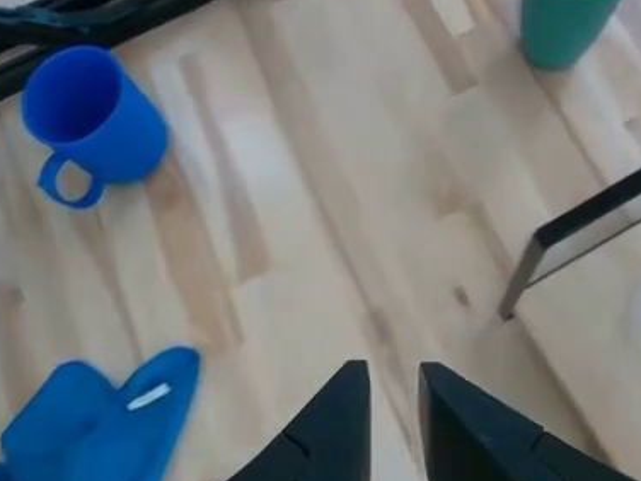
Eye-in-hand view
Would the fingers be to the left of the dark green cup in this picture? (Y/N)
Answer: Y
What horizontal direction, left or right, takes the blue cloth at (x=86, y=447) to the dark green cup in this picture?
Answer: right
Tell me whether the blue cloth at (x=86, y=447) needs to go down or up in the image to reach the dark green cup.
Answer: up
